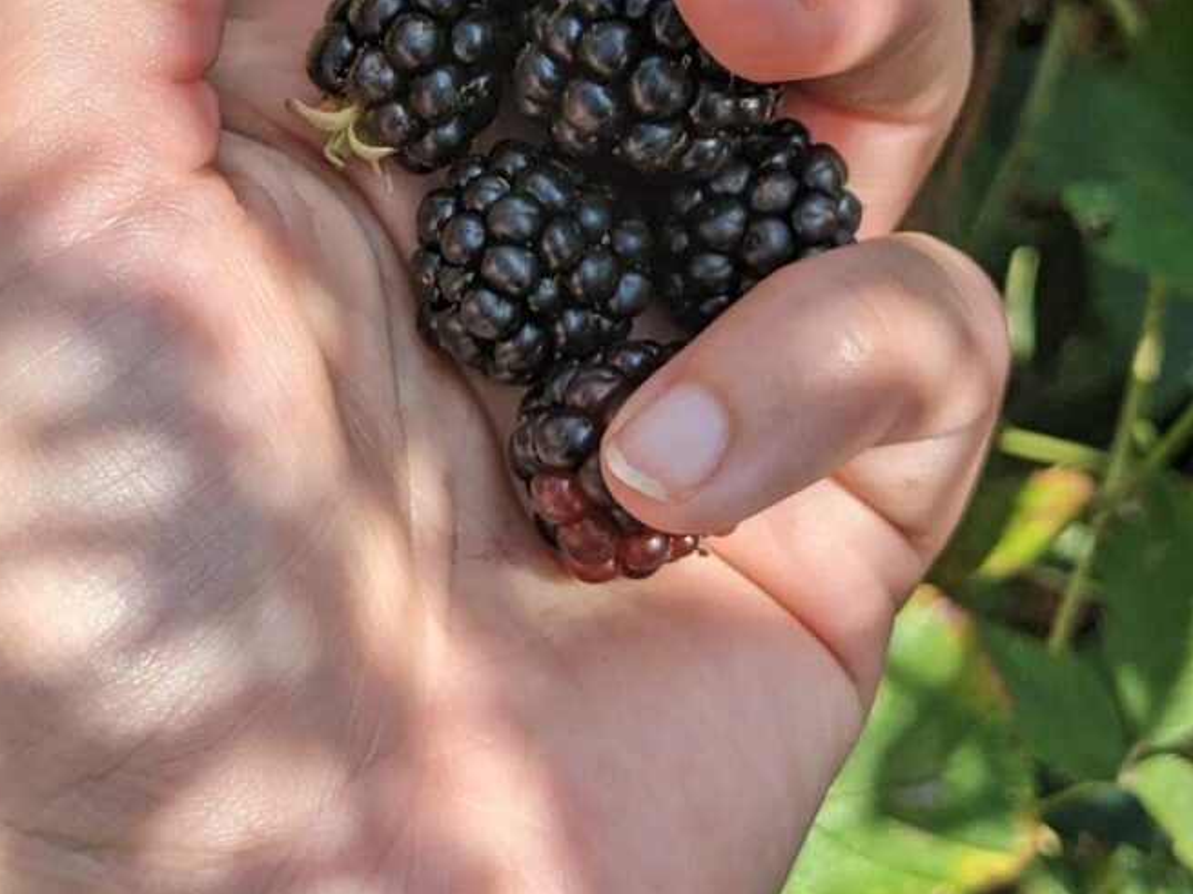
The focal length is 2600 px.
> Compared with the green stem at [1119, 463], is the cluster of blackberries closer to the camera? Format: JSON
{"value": true}
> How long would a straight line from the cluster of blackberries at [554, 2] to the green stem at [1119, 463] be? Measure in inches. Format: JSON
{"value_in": 5.0}
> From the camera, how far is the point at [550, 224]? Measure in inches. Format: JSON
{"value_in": 8.6}
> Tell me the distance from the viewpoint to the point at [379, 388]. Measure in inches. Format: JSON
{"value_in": 9.1}
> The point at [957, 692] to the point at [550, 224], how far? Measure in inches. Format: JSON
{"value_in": 3.9}
